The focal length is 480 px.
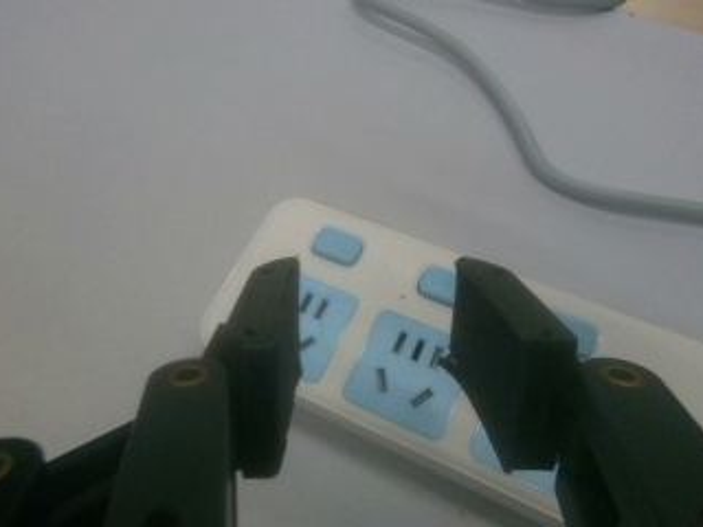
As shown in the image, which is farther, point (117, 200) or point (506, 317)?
point (117, 200)

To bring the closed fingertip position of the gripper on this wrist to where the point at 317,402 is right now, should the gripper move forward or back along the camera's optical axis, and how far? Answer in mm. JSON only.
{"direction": "forward", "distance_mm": 40}

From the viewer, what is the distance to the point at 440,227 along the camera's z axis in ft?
0.705

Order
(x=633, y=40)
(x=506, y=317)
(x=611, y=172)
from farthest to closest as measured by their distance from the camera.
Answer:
(x=633, y=40)
(x=611, y=172)
(x=506, y=317)

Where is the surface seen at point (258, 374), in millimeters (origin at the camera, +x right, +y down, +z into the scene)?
(-14, 16, 70)

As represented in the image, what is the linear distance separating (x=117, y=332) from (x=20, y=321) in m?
0.045

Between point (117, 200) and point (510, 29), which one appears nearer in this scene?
point (117, 200)

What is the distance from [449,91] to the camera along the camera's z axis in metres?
0.252

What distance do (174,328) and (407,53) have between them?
0.627ft

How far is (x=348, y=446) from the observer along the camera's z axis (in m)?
0.174

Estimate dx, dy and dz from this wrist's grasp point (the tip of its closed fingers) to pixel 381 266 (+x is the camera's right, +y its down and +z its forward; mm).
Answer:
(6, -5, 61)

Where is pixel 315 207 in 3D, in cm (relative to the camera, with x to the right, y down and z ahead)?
(-1.4, -2.2, 18.8)

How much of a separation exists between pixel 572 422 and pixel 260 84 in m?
0.241

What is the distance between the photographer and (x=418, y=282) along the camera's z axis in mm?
171

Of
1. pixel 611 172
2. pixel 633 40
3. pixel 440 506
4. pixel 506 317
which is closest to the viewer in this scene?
pixel 506 317

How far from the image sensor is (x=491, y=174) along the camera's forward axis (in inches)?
8.93

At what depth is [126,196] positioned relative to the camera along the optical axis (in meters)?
0.230

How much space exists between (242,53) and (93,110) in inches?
3.51

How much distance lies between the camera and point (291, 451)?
174mm

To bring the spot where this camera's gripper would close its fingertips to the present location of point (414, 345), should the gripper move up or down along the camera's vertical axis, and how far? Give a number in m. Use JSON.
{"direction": "down", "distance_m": 0.021}

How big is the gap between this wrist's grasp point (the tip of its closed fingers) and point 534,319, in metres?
0.044

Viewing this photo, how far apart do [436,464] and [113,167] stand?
0.676 feet

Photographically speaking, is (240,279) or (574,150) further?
(574,150)

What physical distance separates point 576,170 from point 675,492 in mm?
200

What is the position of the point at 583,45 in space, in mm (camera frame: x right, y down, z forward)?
(127, -120, 264)

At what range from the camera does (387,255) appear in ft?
0.578

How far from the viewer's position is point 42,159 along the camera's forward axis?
24.3cm
